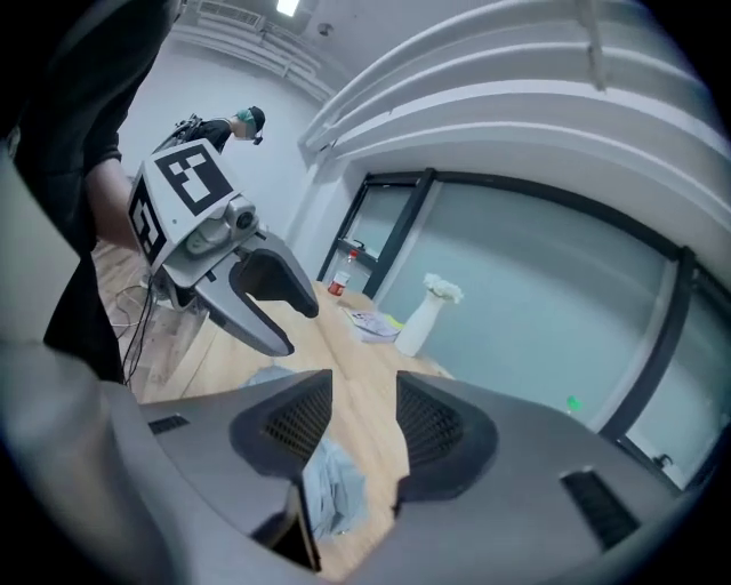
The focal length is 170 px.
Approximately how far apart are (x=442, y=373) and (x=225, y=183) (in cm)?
78.3

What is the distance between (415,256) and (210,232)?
125.8cm

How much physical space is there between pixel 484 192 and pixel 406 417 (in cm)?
132.3

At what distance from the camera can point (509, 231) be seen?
784mm

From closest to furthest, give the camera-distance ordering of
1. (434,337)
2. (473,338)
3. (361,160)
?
(473,338) < (434,337) < (361,160)

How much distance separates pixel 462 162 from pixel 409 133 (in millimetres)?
516

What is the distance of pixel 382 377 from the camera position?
43.4 centimetres

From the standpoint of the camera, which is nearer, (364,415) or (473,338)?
(364,415)

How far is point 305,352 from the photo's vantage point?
15.31 inches

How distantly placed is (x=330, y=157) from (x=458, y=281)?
91.13 inches

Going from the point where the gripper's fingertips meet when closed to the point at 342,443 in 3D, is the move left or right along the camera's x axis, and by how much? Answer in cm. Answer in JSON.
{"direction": "left", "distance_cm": 3.3}

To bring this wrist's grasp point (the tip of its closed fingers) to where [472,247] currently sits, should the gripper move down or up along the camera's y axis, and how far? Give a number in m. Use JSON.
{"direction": "up", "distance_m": 0.304}

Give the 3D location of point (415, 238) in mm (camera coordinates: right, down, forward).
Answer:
(375, -383, 1262)

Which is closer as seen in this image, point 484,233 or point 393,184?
point 484,233

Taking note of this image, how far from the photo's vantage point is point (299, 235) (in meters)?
2.17

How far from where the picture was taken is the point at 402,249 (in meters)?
1.31

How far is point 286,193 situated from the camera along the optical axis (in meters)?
2.11

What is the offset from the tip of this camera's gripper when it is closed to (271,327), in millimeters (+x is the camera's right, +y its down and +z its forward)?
(-74, -19, 28)

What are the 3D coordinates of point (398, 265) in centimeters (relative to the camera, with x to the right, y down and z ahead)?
(24.9, -17.6, 132.5)

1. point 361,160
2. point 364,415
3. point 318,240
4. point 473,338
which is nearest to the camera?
point 364,415

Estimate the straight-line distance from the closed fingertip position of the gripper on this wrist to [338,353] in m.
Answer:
0.37

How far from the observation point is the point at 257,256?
0.536ft

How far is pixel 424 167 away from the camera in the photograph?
1.19m

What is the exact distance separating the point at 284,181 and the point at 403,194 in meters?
1.72

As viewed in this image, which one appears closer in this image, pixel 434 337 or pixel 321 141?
pixel 434 337

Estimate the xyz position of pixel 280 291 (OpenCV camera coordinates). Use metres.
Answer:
(-0.104, 0.005, 0.195)

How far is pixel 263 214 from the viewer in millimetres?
2065
